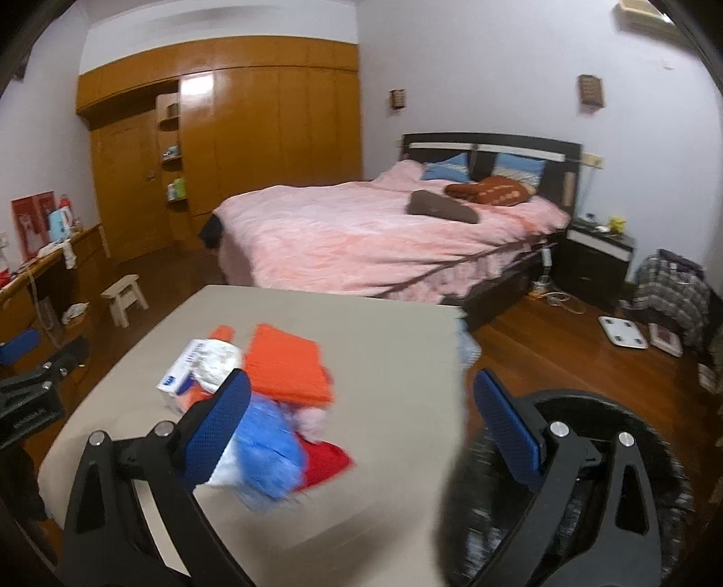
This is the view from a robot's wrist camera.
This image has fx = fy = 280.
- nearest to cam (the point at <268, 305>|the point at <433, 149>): the point at <268, 305>
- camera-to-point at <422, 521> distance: 18 cm
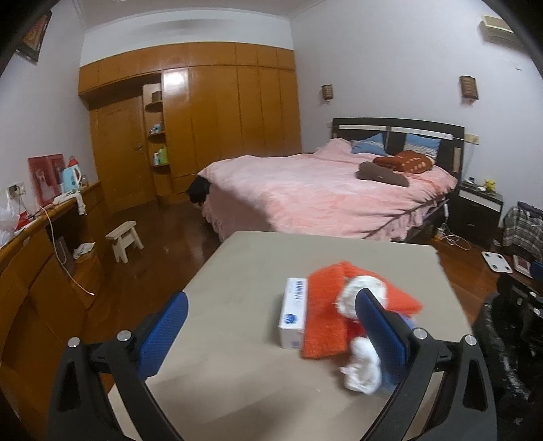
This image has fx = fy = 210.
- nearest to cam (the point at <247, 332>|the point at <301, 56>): the point at <247, 332>
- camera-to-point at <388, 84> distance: 175 cm
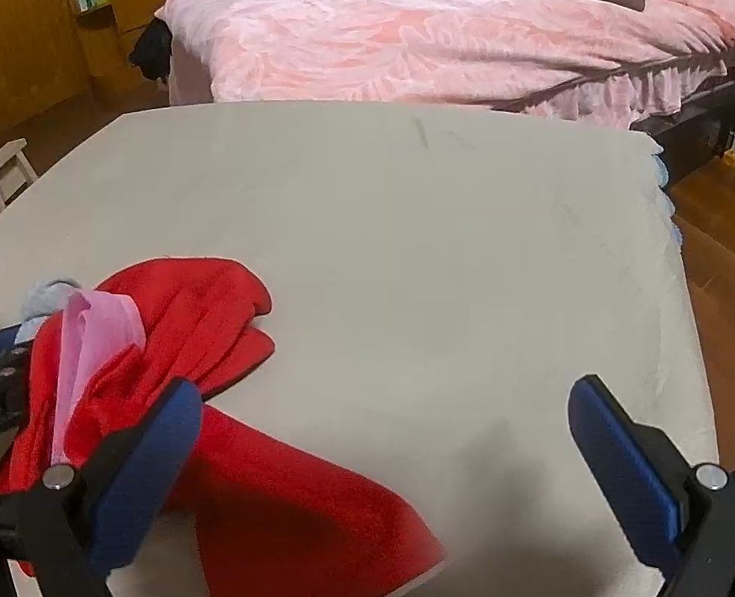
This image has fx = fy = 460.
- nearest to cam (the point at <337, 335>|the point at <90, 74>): the point at <337, 335>
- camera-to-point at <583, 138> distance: 31 cm
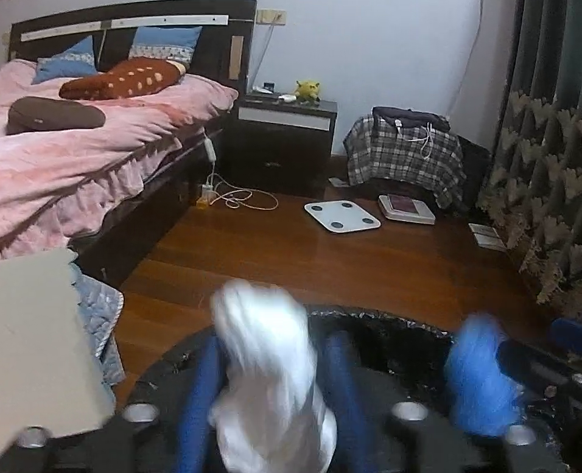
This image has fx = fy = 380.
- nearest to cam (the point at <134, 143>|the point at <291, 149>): the point at <134, 143>
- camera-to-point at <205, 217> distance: 159 cm
